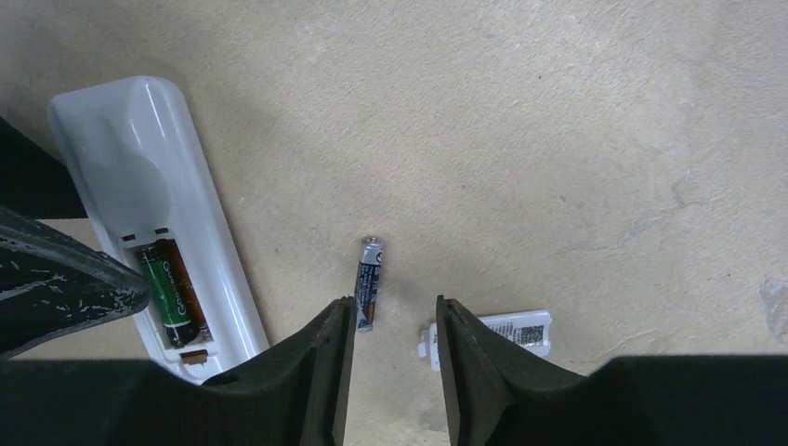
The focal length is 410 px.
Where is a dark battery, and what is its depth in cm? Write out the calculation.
Location: (151, 255)
Edges: (149, 245), (185, 344)
Apparent span = sqrt((185 - 149)**2 + (344 - 245)**2) = 105 px
Actual span ~ 4.4 cm
Depth = focal length * actual span / apparent span = 410 * 4.4 / 105 = 17.2 cm
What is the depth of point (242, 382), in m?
0.068
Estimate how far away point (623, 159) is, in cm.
16.5
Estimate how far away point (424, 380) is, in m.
0.194
